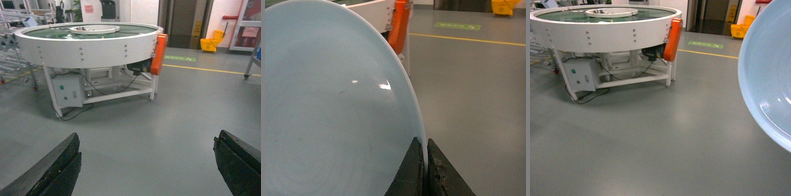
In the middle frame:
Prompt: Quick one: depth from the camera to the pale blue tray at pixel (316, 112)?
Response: The distance from the camera to the pale blue tray at pixel (316, 112) is 13.8 cm.

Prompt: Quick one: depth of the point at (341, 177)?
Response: The distance from the camera to the point at (341, 177) is 12.5 cm.

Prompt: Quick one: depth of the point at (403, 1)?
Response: The distance from the camera to the point at (403, 1) is 148.6 cm.

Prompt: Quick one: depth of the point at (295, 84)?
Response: The distance from the camera to the point at (295, 84) is 14.5 cm.

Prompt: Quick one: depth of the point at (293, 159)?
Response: The distance from the camera to the point at (293, 159) is 14.3 cm.

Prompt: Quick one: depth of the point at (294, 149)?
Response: The distance from the camera to the point at (294, 149) is 14.3 cm.

